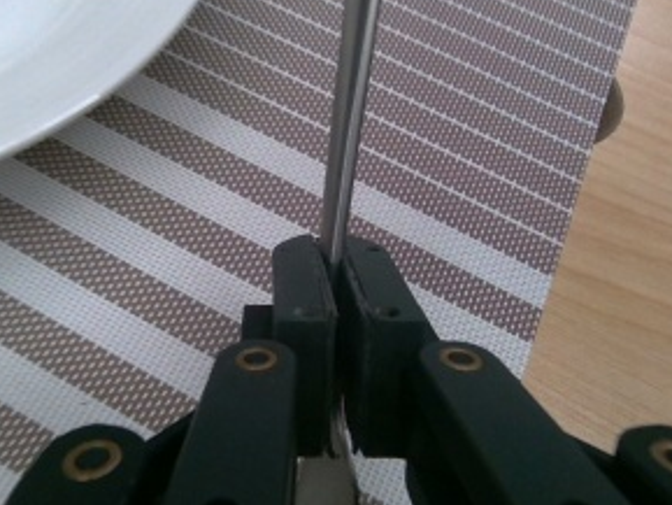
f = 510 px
From the camera, how far is the surface at 133,413 (mm)?

121

Give me the range from the camera to the striped mat at 77,319. Answer in mm.

126

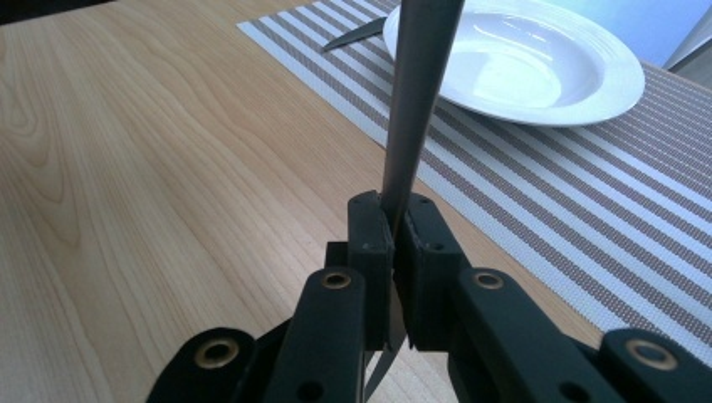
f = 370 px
From the camera, how far is the woven placemat at 586,219 (mm)?

237

Give me the range from the camera to the glossy plate at 580,83. Answer in mm.

305

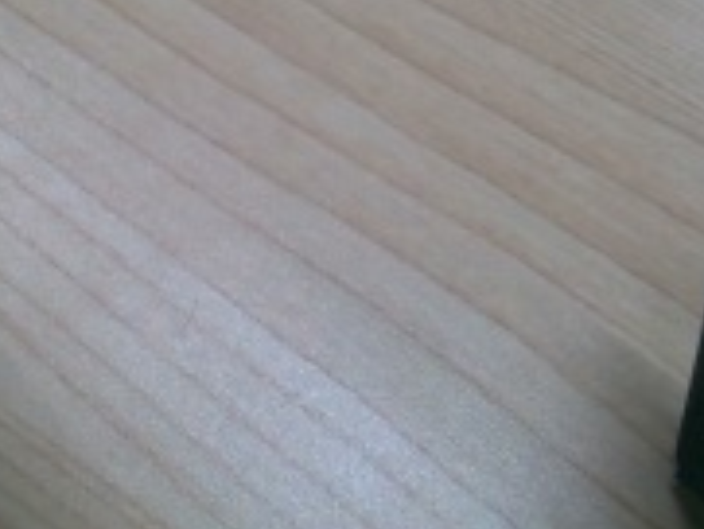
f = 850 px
From the camera, how far is the surface at 402,293 (mm)?

111

Give me the range from the camera to the surface at 340,157. Answer in mm.

118

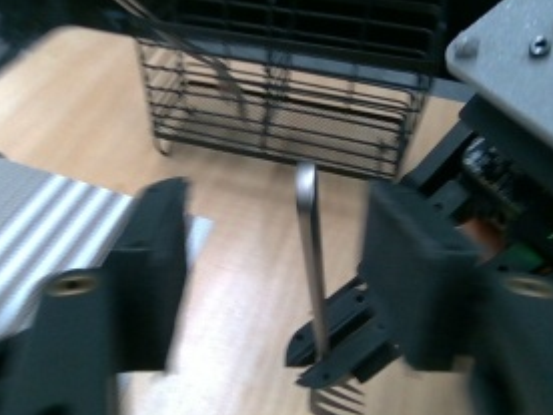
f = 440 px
From the camera, how far is the basket at 285,101 (mm)?

434

Give me the range from the camera to the surface at 209,355. Answer in mm.

270

